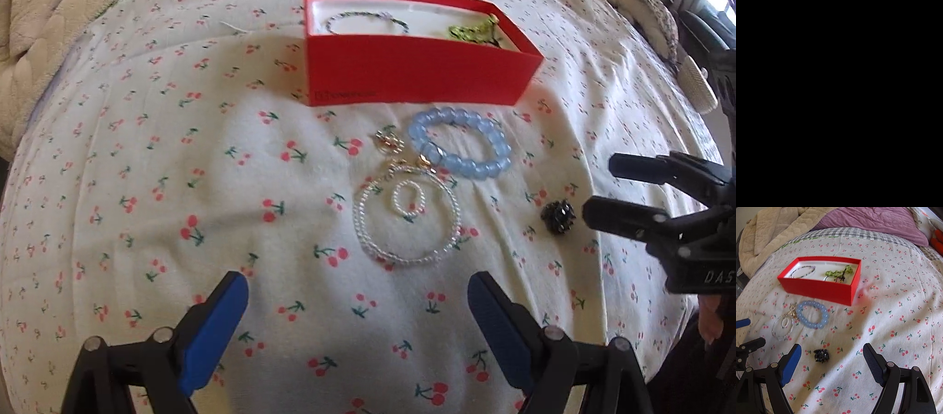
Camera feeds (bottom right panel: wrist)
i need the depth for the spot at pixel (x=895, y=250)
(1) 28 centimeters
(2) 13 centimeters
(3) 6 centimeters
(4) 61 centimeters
(1) 28 centimeters

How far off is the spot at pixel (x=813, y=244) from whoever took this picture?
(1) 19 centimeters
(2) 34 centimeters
(2) 34 centimeters

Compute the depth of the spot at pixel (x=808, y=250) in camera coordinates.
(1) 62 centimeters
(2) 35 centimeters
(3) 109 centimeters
(2) 35 centimeters

